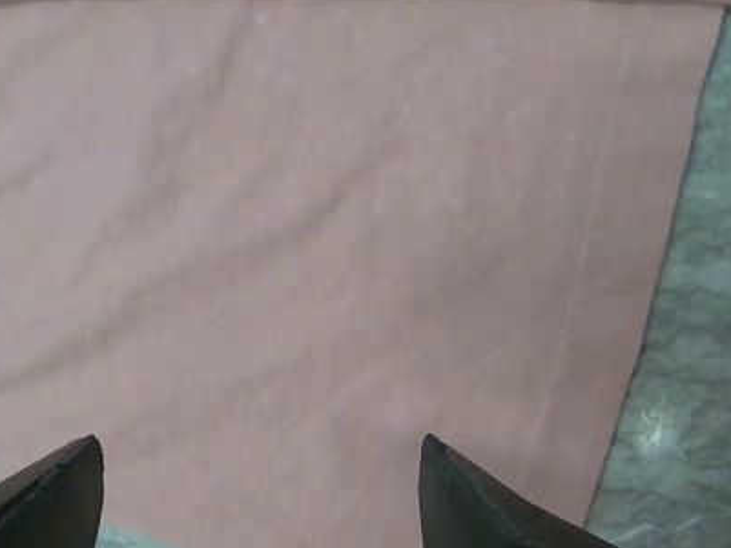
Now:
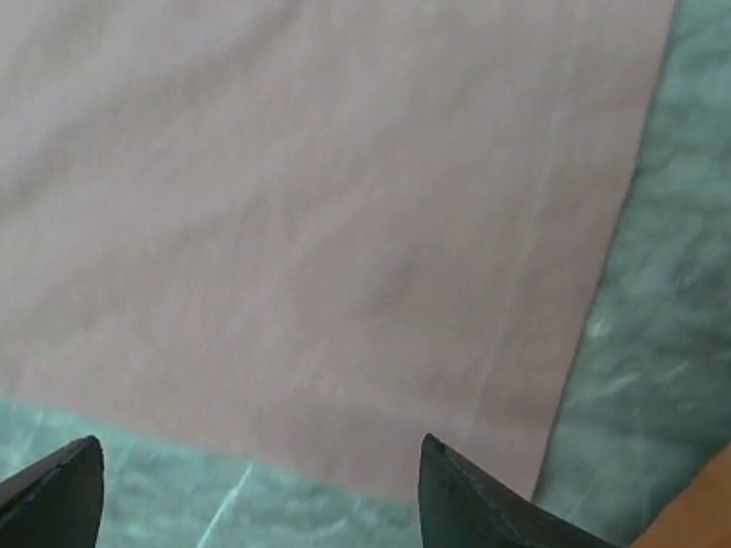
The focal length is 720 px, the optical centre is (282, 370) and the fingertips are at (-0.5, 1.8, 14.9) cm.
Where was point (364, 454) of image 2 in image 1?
out of view
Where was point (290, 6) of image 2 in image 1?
[338, 194]
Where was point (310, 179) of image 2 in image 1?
[353, 340]
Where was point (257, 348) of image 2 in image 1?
[303, 484]
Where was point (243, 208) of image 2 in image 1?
[293, 362]
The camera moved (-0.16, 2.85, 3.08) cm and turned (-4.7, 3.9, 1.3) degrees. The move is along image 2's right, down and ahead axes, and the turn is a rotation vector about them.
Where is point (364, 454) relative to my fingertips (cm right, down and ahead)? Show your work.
In image 1: out of view, so can't triangulate
Estimated depth: about 24.5 cm
Right of the camera = (x - centre x) * depth / focal length = (364 - 282) * 24.5 / 720 = 2.8 cm
Down from the camera = (y - centre y) * depth / focal length = (454 - 370) * 24.5 / 720 = 2.9 cm
Offset = (right, down, depth) - fingertips = (2.8, 2.9, 24.5) - (-0.5, 1.8, 14.9) = (3.3, 1.1, 9.6) cm
Is that point where the fingertips would close? no
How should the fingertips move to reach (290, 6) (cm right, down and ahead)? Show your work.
In image 1: (338, 194)
Lens distortion: small
With the camera's turn undone = (338, 194) rotated by (4.7, -3.9, -1.3) degrees = (285, 130)
Parallax in y = 130 - 6 = 124 px
Pixels from centre = 130 - 370 = -240 px
Depth = (focal length * move down - pixels from centre * move ahead) / parallax = (720 * 2.85 - (-240) * 3.08) / 124 = (2052 - (-739.2)) / 124 = 2791.2 / 124 = 22.5 cm
Right of the camera = (x - centre x) * depth / focal length = (290 - 282) * 22.5 / 720 = 0.2 cm
Down from the camera = (y - centre y) * depth / focal length = (6 - 370) * 22.5 / 720 = -11.4 cm
Offset = (right, down, depth) - fingertips = (0.2, -11.4, 22.5) - (-0.5, 1.8, 14.9) = (0.7, -13.2, 7.6) cm
Is that point where the fingertips would close? no
